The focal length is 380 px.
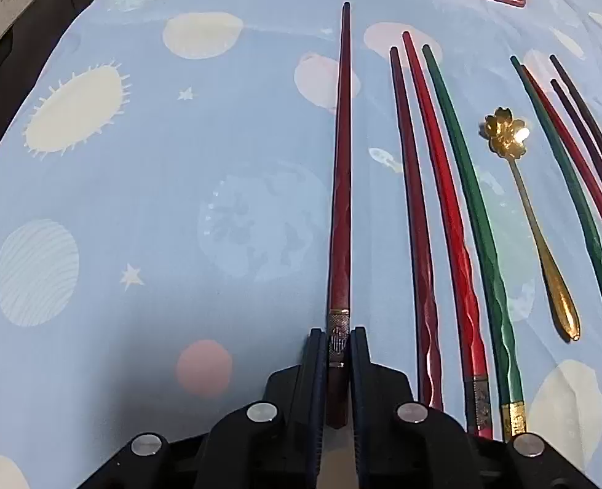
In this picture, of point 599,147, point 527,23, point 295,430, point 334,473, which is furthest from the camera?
point 527,23

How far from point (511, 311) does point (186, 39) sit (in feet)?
0.72

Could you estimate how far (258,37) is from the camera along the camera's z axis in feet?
0.63

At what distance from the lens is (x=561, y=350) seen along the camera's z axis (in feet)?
0.41

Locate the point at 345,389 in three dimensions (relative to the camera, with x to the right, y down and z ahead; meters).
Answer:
(0.014, 0.048, 0.117)

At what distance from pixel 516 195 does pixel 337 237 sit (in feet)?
0.30

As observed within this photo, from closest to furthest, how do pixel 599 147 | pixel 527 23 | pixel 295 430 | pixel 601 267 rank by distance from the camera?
pixel 295 430, pixel 601 267, pixel 599 147, pixel 527 23

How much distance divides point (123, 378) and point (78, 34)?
0.23 m

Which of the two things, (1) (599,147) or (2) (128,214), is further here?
(1) (599,147)

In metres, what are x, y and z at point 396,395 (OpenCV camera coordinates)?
(0.022, 0.035, 0.081)

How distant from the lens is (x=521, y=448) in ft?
0.18

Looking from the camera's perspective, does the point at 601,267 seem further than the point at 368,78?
No

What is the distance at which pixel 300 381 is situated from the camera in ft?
0.29

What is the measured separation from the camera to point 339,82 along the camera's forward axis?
179 mm

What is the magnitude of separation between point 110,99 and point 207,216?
95mm

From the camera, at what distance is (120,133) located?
16.2 cm

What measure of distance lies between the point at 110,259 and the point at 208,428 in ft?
0.24

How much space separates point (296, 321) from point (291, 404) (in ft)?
0.16

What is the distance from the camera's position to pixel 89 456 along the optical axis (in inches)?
4.06

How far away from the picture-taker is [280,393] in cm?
8.6

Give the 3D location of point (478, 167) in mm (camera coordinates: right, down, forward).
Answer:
(83, -36, 161)

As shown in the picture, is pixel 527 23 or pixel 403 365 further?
pixel 527 23

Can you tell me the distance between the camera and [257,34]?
19.5 cm
